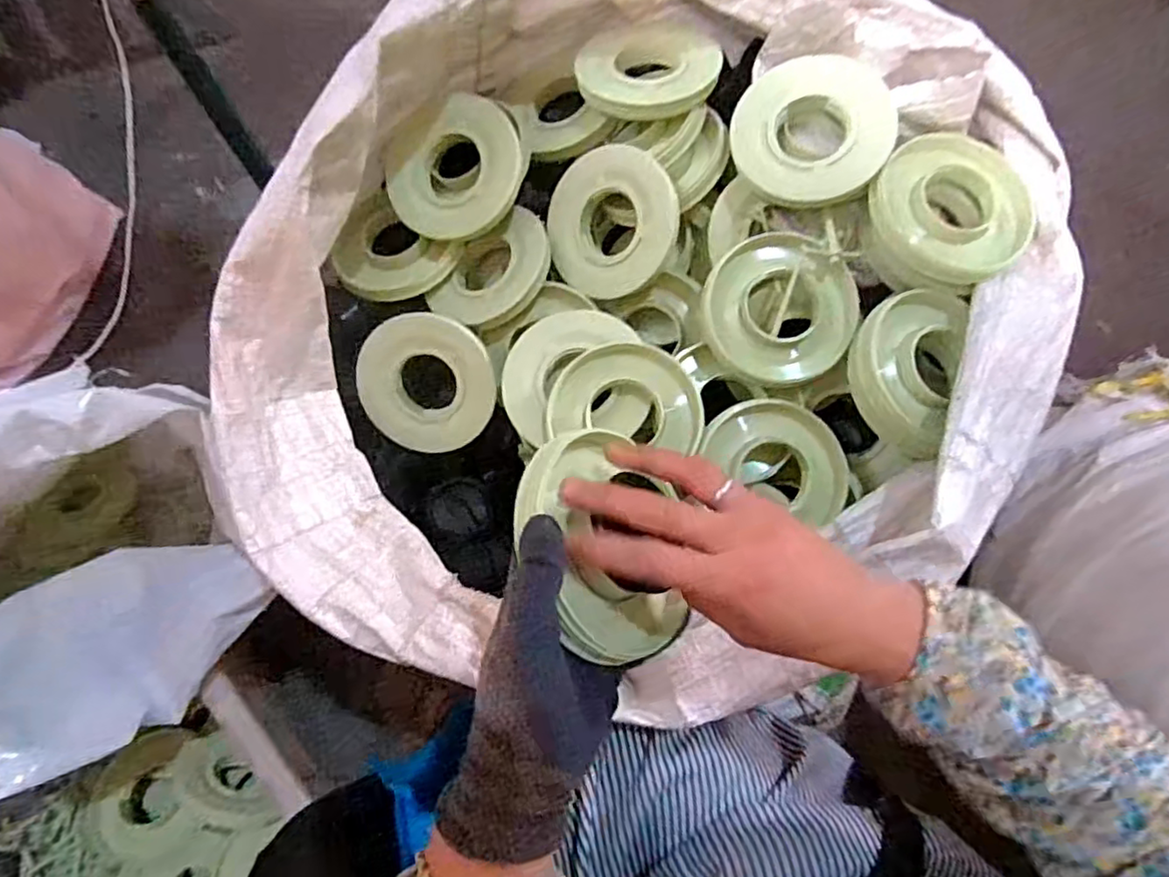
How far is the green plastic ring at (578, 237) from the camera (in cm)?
58.7
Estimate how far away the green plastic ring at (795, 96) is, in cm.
55.1
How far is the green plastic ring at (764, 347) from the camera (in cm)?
55.4
